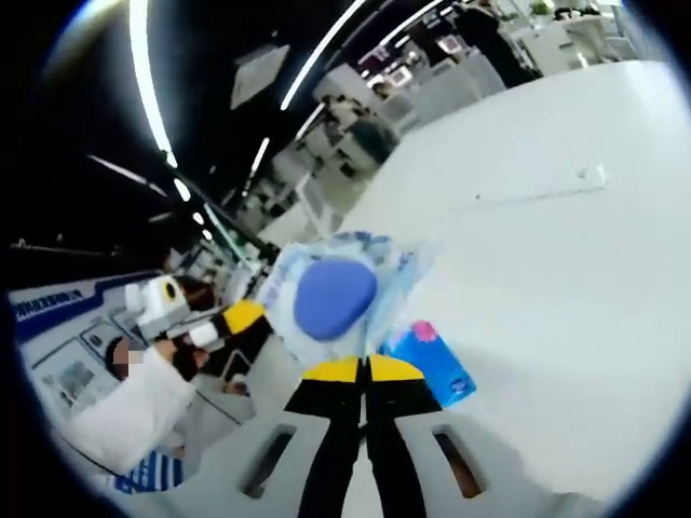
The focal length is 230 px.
the spot at pixel (393, 62) distance from lens - 2.48 metres
the spot at pixel (266, 137) distance from lens - 4.21 metres
the spot at pixel (476, 240) distance from lens - 0.31 metres
